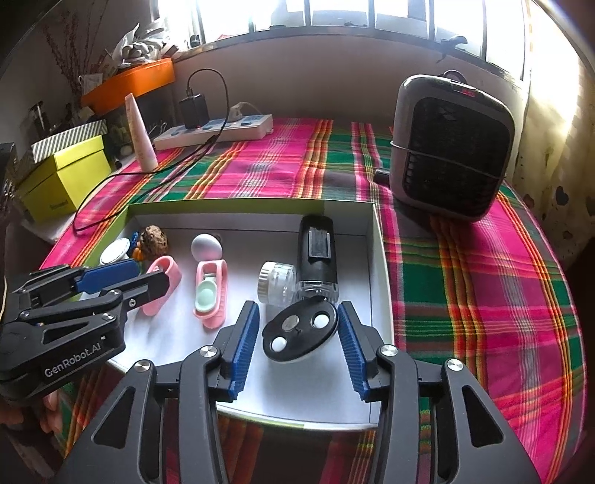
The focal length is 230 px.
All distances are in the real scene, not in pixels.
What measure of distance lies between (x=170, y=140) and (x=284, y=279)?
1.381 feet

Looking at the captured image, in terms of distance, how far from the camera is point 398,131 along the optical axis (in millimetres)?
168

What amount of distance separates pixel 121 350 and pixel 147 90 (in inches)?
22.45

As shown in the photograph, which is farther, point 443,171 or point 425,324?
point 443,171

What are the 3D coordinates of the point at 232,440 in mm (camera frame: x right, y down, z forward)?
(-36, 108, 92)

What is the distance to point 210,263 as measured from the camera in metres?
0.152

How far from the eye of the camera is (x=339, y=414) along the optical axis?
10.0cm

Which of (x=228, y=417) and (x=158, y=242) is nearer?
(x=228, y=417)

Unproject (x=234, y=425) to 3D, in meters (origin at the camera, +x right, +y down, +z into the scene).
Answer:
(-0.035, 0.100, 0.098)

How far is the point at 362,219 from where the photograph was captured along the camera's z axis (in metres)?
0.172

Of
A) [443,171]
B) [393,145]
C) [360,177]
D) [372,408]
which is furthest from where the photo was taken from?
[360,177]

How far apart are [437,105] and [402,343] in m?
0.179

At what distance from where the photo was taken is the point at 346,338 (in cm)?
9.6

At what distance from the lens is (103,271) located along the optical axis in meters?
0.124

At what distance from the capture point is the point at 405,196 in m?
0.197

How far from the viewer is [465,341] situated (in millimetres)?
117

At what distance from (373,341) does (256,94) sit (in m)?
0.570

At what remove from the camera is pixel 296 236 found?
0.618ft

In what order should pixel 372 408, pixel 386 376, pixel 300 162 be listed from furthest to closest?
pixel 300 162, pixel 372 408, pixel 386 376

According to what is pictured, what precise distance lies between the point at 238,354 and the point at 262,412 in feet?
0.191

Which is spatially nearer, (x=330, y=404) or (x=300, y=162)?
(x=330, y=404)

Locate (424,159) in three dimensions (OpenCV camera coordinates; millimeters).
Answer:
(111, -77, 163)

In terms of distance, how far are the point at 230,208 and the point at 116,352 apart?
13.9 cm
